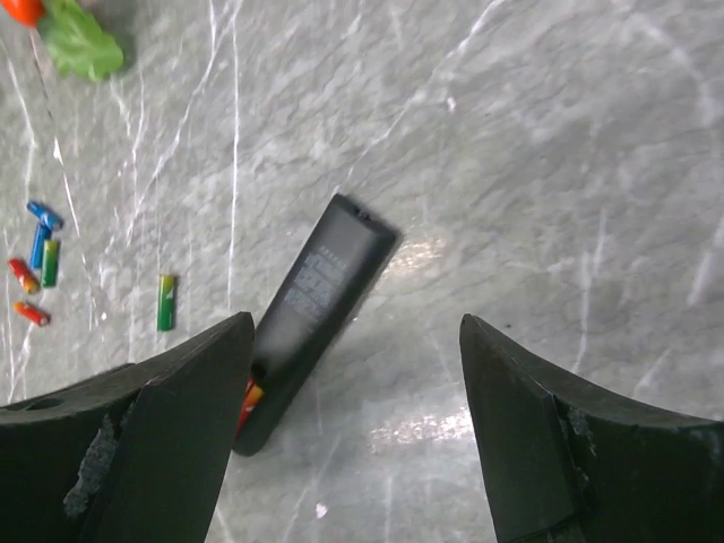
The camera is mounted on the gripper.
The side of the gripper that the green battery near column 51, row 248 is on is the left.
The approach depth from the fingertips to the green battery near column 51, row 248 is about 0.186 m.
